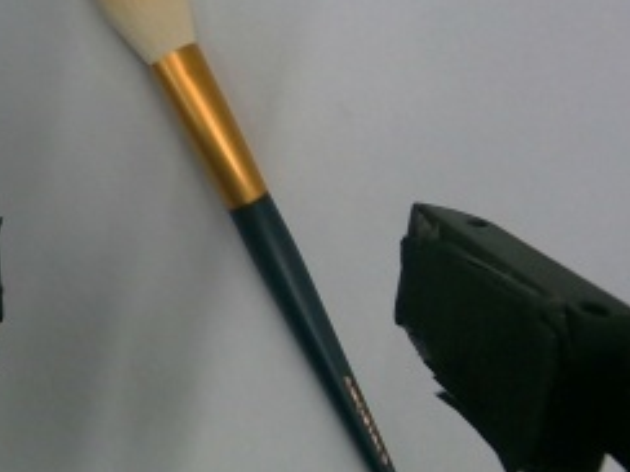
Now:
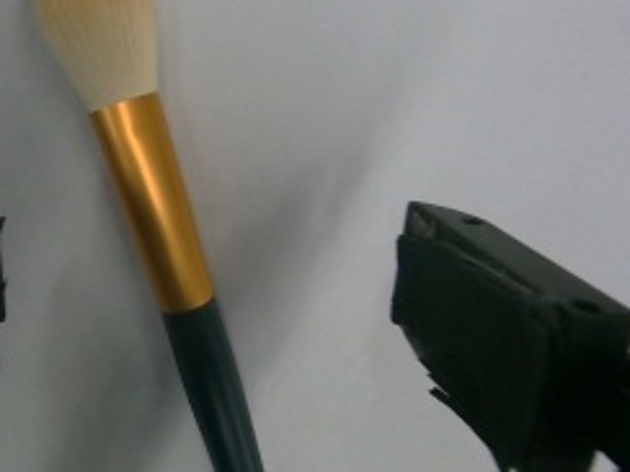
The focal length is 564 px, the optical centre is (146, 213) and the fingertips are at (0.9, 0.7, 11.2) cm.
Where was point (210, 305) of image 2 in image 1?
[265, 200]
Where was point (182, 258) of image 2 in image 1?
[236, 165]
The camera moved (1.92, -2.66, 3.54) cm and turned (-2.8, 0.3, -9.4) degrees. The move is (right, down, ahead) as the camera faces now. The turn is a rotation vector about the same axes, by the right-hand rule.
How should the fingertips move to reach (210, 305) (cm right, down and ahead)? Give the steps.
Same point in image 1: (265, 200)
Lens distortion: small
Without the rotation = (265, 200) rotated by (2.8, -0.3, 9.4) degrees = (265, 192)
Shift in y = 192 - 305 = -113 px
Pixels from centre = 192 - 213 = -21 px
Depth = (focal length * move down - pixels from centre * move ahead) / shift = (564 * (-2.66) - (-21) * 3.54) / (-113) = (-1500.24 - (-74.34)) / (-113) = -1425.9 / (-113) = 12.6 cm
Right of the camera = (x - centre x) * depth / focal length = (210 - 146) * 12.6 / 564 = 1.4 cm
Down from the camera = (y - centre y) * depth / focal length = (305 - 213) * 12.6 / 564 = 2.1 cm
Offset = (right, down, depth) - fingertips = (1.4, 2.1, 12.6) - (0.9, 0.7, 11.2) = (0.5, 1.4, 1.4) cm
If I closed now, would that point be between the fingertips? no
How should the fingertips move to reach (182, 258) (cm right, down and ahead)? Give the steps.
Same point in image 1: (236, 165)
Lens distortion: small
Without the rotation = (236, 165) rotated by (2.8, -0.3, 9.4) degrees = (242, 152)
Shift in y = 152 - 258 = -106 px
Pixels from centre = 152 - 213 = -61 px
Depth = (focal length * move down - pixels from centre * move ahead) / shift = (564 * (-2.66) - (-61) * 3.54) / (-106) = (-1500.24 - (-215.94)) / (-106) = -1284.3 / (-106) = 12.1 cm
Right of the camera = (x - centre x) * depth / focal length = (182 - 146) * 12.1 / 564 = 0.8 cm
Down from the camera = (y - centre y) * depth / focal length = (258 - 213) * 12.1 / 564 = 1.0 cm
Offset = (right, down, depth) - fingertips = (0.8, 1.0, 12.1) - (0.9, 0.7, 11.2) = (-0.1, 0.3, 0.9) cm
If I closed now, would that point be between the fingertips? maybe
